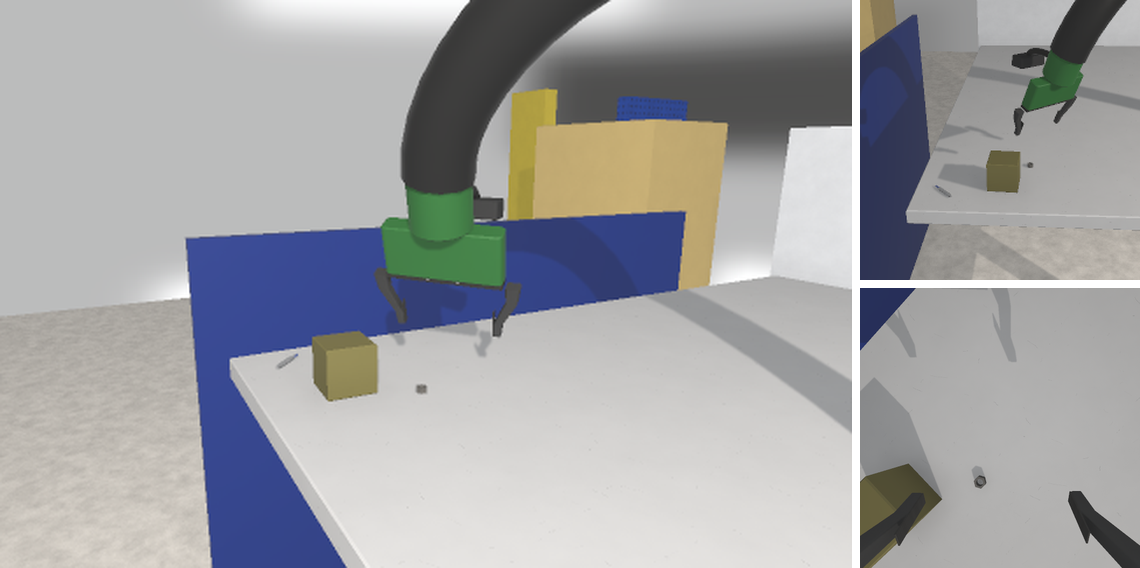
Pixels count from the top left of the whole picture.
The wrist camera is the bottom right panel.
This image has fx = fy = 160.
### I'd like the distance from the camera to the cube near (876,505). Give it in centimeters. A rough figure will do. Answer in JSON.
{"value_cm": 15}

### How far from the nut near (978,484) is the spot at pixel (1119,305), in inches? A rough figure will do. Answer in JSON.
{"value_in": 11}

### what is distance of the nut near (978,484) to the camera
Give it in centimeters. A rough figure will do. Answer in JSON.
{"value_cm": 20}

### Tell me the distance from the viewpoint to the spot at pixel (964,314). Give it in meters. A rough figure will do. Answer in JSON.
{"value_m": 0.21}

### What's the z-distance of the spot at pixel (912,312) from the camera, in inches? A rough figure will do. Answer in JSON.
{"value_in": 9}

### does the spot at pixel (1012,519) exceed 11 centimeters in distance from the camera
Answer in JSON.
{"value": true}

